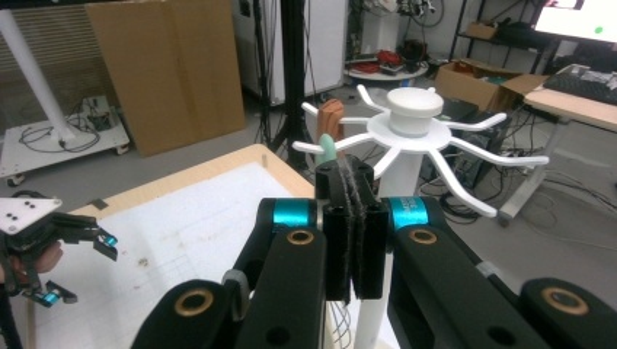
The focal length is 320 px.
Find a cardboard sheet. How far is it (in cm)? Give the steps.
Pixel: (168, 69)
Edges: (112, 81), (238, 66)
Span in pixels = sqrt((238 - 112)^2 + (81 - 66)^2) = 127 px
True span: about 73.4 cm
Distance = focal length * true span / span in pixels = 320 * 73.4 / 127 = 184.9 cm
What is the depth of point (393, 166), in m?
0.156
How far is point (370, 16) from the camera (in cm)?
291.2
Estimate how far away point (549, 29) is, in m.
1.369
